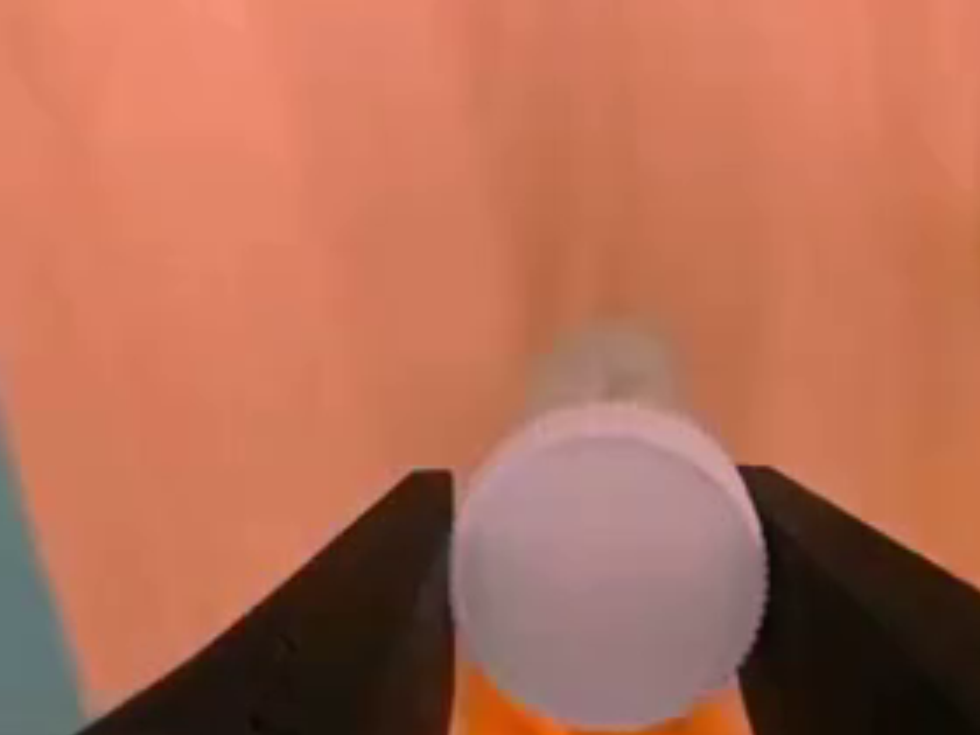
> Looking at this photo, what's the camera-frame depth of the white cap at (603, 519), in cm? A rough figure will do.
Approximately 9 cm.
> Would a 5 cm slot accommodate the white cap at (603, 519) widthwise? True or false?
True.
